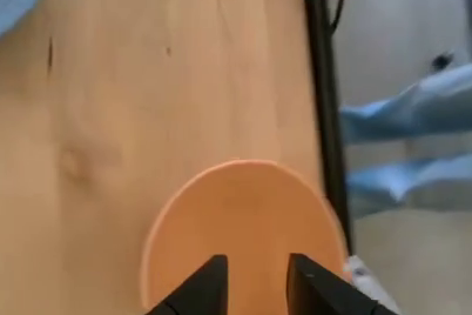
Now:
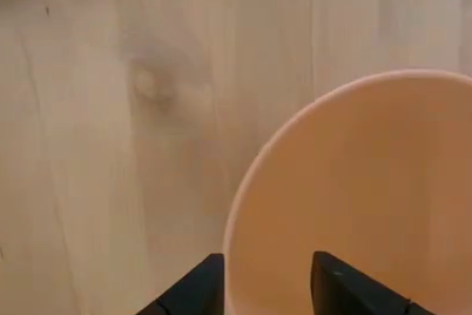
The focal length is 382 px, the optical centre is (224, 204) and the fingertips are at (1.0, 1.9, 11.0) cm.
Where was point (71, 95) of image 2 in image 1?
[7, 170]
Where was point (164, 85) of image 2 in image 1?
[85, 167]
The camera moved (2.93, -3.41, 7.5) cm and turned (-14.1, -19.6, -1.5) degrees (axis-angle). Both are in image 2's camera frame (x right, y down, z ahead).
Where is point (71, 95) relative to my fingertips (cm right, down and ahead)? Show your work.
In image 1: (7, 170)
Lens distortion: small
Without the rotation = (7, 170) rotated by (14.1, 19.6, 1.5) degrees = (153, 77)
Disparity in x = 153 − 71 = 82 px
Pixels from centre = 153 − 224 = -71 px
Depth = (focal length × move right − pixels from centre × move ahead) ÷ disparity = (382 × 2.93 − (-71) × 7.5) ÷ 82 = (1119.26 − (-532.5)) ÷ 82 = 1651.76 ÷ 82 = 20.1 cm
Right of the camera = (x − centre x) × depth ÷ focal length = (71 − 224) × 20.1 ÷ 382 = -8.1 cm
Down from the camera = (y − centre y) × depth ÷ focal length = (95 − 204) × 20.1 ÷ 382 = -5.7 cm
Offset = (right, down, depth) − fingertips = (-8.1, -5.7, 20.1) − (1.0, 1.9, 11.0) = (-9.1, -7.6, 9.1) cm
Between the fingers? no
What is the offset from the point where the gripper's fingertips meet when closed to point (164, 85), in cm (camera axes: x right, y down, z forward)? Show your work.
In image 1: (85, 167)
Lens distortion: small
Without the rotation = (85, 167) rotated by (14.1, 19.6, 1.5) degrees = (221, 70)
Disparity in x = 221 − 164 = 57 px
Pixels from centre = 221 − 224 = -3 px
Depth = (focal length × move right − pixels from centre × move ahead) ÷ disparity = (382 × 2.93 − (-3) × 7.5) ÷ 57 = (1119.26 − (-22.5)) ÷ 57 = 1141.76 ÷ 57 = 20.0 cm
Right of the camera = (x − centre x) × depth ÷ focal length = (164 − 224) × 20.0 ÷ 382 = -3.1 cm
Down from the camera = (y − centre y) × depth ÷ focal length = (85 − 204) × 20.0 ÷ 382 = -6.2 cm
Offset = (right, down, depth) − fingertips = (-3.1, -6.2, 20.0) − (1.0, 1.9, 11.0) = (-4.1, -8.1, 9.0) cm
Between the fingers? no
